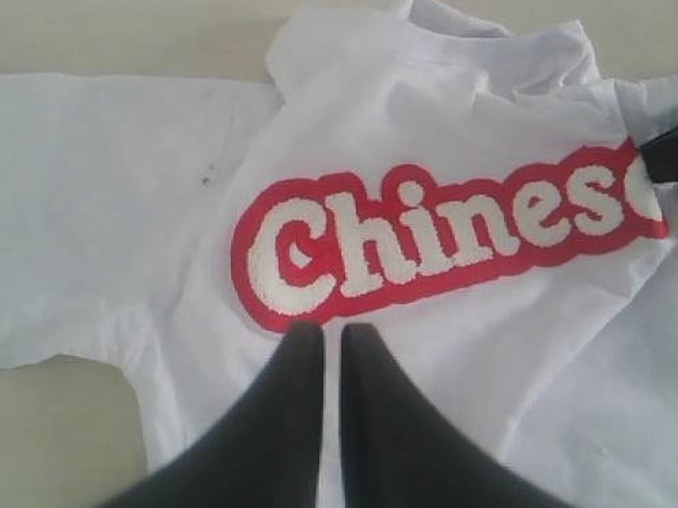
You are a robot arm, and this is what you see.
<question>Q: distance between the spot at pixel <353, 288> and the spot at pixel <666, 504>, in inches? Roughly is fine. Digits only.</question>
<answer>9</answer>
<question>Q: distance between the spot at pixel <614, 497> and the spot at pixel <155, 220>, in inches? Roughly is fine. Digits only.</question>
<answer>12</answer>
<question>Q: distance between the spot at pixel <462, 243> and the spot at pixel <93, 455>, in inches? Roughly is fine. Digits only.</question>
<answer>10</answer>
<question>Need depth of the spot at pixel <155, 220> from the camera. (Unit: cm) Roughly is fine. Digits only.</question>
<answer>38</answer>
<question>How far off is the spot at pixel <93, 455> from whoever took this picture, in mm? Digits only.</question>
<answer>348</answer>
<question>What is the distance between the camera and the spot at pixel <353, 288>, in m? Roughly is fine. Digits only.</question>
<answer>0.40</answer>
